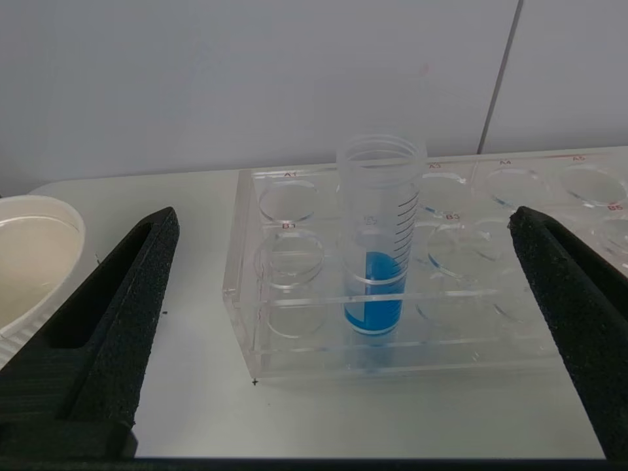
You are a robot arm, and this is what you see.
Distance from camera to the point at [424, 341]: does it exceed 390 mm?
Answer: no
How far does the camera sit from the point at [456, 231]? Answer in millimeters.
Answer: 273 mm
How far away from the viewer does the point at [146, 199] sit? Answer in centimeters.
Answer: 33.3 cm
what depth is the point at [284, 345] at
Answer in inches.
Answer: 8.8 in
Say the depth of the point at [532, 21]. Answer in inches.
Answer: 10.7 in
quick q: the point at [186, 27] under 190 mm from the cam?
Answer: no
